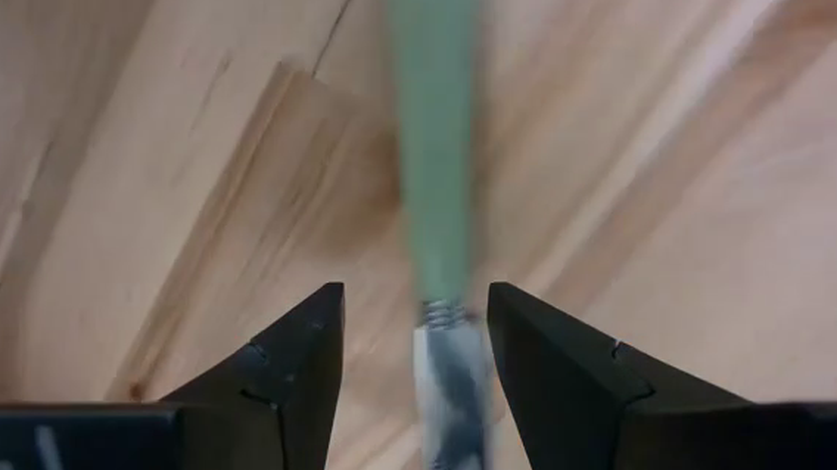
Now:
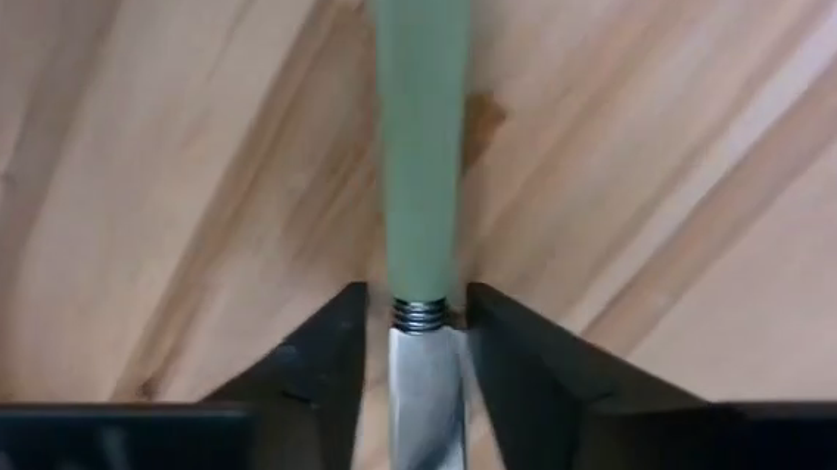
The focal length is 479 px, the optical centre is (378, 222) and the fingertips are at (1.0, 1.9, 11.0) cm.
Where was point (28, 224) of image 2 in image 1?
[41, 246]
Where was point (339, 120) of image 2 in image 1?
[297, 160]
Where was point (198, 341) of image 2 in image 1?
[181, 347]
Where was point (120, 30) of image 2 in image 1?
[120, 92]
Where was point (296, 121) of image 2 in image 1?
[262, 162]
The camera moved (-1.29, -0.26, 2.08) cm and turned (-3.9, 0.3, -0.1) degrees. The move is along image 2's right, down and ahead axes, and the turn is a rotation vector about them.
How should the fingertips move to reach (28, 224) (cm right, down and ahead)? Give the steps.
In image 1: (41, 246)
Lens distortion: small, but there's too little parallax to triangulate reliably
Depth ≈ 10.7 cm
Right of the camera = (x - centre x) × depth / focal length = (28 - 378) × 10.7 / 479 = -7.8 cm
Down from the camera = (y - centre y) × depth / focal length = (224 - 222) × 10.7 / 479 = 0.0 cm
From the fingertips = (right, down, depth) - fingertips = (-7.8, 0.0, 10.7) - (1.0, 1.9, 11.0) = (-8.8, -1.9, -0.3) cm
Between the fingers? no
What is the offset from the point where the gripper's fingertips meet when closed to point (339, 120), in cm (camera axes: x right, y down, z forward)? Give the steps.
In image 1: (297, 160)
Lens distortion: small
With the camera's turn undone = (297, 160) rotated by (3.9, -0.3, 0.1) degrees = (294, 126)
Shift in x = 294 - 339 = -45 px
Pixels from centre = 294 - 378 = -84 px
Depth = (focal length × move right - pixels from centre × move ahead) / shift = (479 × (-1.29) - (-84) × 2.08) / (-45) = (-617.91 - (-174.72)) / (-45) = -443.19 / (-45) = 9.8 cm
Right of the camera = (x - centre x) × depth / focal length = (339 - 378) × 9.8 / 479 = -0.8 cm
Down from the camera = (y - centre y) × depth / focal length = (120 - 222) × 9.8 / 479 = -2.1 cm
From the fingertips = (right, down, depth) - fingertips = (-0.8, -2.1, 9.8) - (1.0, 1.9, 11.0) = (-1.8, -4.0, -1.2) cm
Between the fingers? no
